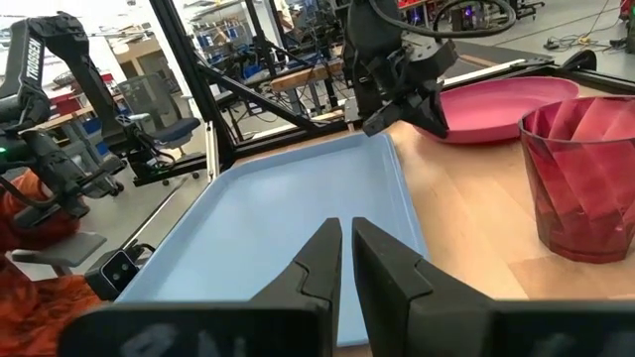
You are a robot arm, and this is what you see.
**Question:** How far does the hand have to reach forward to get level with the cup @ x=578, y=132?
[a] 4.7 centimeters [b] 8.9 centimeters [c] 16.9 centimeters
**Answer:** c

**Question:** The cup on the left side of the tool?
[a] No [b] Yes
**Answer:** a

